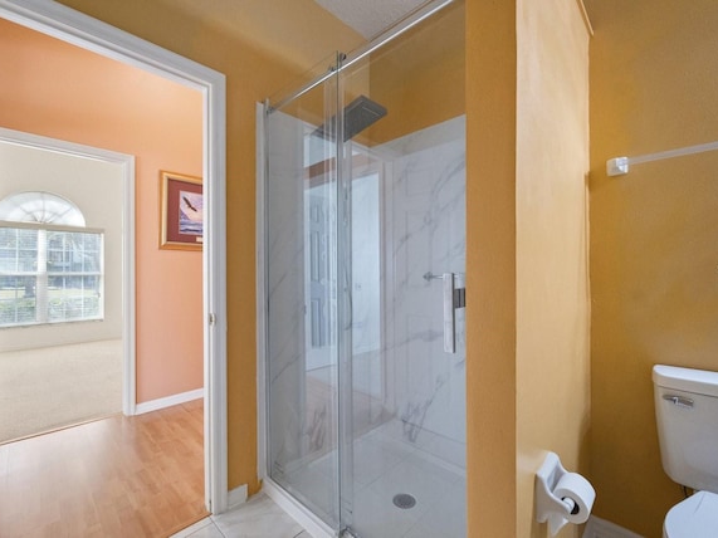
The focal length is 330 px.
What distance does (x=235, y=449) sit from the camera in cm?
163

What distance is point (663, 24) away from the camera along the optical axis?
4.15ft

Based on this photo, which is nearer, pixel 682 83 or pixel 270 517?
pixel 682 83

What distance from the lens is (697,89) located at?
119cm

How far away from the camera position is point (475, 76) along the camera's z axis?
2.64 feet

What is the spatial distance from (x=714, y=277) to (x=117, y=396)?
410cm

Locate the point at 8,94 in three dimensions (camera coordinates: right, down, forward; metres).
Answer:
(-2.26, -1.12, 2.12)

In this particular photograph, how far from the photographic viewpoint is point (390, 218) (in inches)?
81.7

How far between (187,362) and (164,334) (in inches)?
13.5

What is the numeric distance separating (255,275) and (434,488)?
143 centimetres

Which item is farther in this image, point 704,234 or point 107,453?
point 107,453

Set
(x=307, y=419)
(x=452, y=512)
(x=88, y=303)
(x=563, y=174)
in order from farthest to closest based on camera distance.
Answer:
1. (x=88, y=303)
2. (x=307, y=419)
3. (x=452, y=512)
4. (x=563, y=174)

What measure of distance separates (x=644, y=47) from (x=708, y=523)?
1673 millimetres

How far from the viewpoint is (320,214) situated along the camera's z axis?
1.73m

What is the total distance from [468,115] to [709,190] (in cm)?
104

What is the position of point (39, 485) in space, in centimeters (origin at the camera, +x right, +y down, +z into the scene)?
(-171, 116, 176)

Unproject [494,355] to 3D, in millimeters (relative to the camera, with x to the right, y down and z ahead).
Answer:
(320, 203, 765)

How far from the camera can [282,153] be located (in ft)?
5.80

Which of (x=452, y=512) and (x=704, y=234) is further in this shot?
(x=452, y=512)

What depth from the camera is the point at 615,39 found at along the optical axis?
1382 mm

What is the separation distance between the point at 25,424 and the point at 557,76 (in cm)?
383

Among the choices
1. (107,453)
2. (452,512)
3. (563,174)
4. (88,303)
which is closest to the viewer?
(563,174)

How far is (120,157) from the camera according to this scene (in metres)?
2.58
